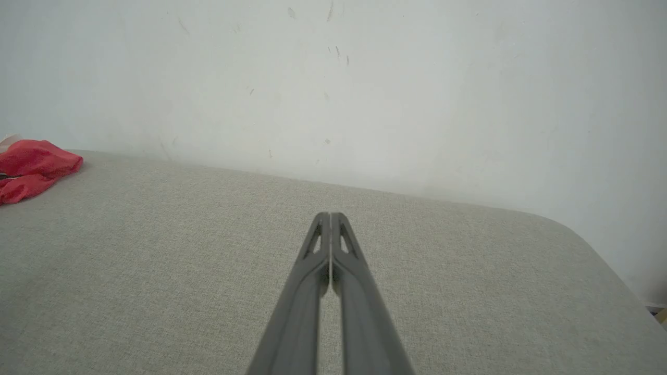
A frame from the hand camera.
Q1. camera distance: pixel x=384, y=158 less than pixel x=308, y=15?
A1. No

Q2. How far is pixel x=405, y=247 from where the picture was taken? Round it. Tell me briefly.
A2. 33 cm or so.

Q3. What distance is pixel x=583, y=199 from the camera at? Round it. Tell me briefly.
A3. About 50 cm.

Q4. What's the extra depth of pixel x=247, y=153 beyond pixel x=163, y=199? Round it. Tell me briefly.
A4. 21 cm behind.

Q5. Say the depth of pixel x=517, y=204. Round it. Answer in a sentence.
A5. The camera is 54 cm from pixel x=517, y=204.

